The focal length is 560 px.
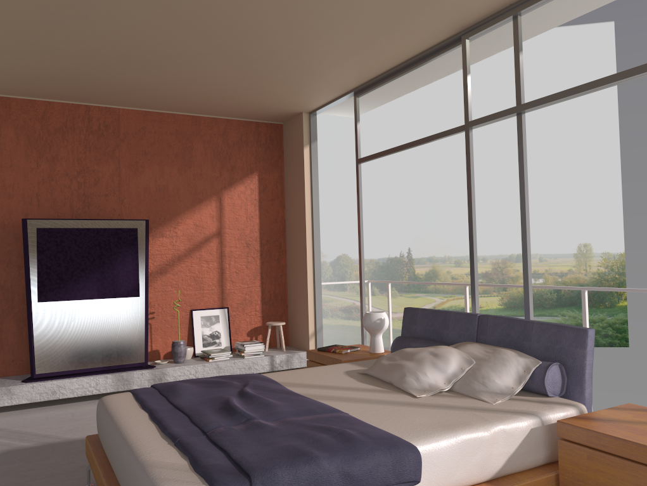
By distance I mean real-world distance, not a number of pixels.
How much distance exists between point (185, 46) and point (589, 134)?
21.1 metres

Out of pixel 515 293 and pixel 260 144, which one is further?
pixel 515 293

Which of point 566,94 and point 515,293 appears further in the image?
point 515,293

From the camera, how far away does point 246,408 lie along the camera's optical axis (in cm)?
290

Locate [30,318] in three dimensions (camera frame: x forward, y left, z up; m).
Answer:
(5.45, 2.85, -0.73)

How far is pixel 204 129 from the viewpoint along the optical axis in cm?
682

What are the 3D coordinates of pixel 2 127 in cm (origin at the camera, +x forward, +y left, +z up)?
(579, 331, 119)

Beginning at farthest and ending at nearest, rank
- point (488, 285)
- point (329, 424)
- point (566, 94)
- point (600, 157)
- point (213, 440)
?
point (600, 157)
point (488, 285)
point (566, 94)
point (329, 424)
point (213, 440)

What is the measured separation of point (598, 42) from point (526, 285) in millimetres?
21915

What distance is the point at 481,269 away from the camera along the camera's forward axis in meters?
22.7

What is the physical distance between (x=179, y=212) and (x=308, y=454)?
488 centimetres

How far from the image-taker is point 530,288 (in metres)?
4.01

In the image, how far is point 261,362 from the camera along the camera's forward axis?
6423 millimetres

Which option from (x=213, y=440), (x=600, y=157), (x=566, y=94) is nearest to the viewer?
(x=213, y=440)

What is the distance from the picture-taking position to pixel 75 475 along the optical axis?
3.68 m

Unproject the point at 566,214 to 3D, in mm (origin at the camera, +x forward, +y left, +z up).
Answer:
(22156, -9596, 1137)

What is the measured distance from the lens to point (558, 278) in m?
22.1

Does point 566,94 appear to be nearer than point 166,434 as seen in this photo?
No

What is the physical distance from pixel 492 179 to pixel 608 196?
14.5ft

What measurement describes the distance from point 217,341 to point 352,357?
2.63 metres

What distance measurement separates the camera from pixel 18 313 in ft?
19.0

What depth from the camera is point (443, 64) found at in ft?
17.3

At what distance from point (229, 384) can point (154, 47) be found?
9.44 feet
